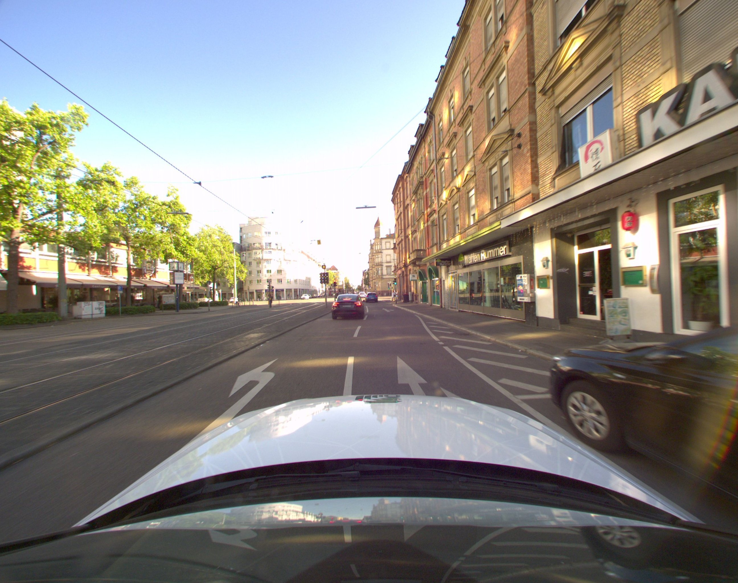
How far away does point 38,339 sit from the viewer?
12.6 metres

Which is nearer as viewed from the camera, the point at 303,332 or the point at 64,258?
the point at 303,332

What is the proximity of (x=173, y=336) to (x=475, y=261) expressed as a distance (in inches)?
557

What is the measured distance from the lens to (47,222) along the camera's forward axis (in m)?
19.9

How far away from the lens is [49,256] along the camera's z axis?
83.2 ft

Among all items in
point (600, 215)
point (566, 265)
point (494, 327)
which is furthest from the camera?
point (494, 327)

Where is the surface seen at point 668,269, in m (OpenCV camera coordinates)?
(6.25, -0.43, 5.86)

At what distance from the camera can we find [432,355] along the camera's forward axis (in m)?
6.67

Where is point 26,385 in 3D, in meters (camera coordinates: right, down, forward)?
(-5.98, 1.61, 4.75)

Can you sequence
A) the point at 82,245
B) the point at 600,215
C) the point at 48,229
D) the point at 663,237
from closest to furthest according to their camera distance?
the point at 663,237 < the point at 600,215 < the point at 48,229 < the point at 82,245

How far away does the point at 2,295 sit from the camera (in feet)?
73.4

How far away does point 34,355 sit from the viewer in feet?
25.0

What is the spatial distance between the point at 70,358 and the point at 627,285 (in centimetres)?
1410

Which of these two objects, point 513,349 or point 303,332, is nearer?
point 513,349

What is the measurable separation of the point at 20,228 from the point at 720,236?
32800 millimetres

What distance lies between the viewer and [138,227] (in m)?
26.2

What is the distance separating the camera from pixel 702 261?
17.9 feet

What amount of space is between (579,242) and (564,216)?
174cm

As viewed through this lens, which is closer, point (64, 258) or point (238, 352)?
point (238, 352)

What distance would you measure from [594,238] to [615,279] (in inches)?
150

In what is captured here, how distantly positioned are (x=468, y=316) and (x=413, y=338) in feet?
22.6

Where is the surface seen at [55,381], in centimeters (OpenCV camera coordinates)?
(-581, 164, 503)

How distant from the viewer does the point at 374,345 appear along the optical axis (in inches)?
311
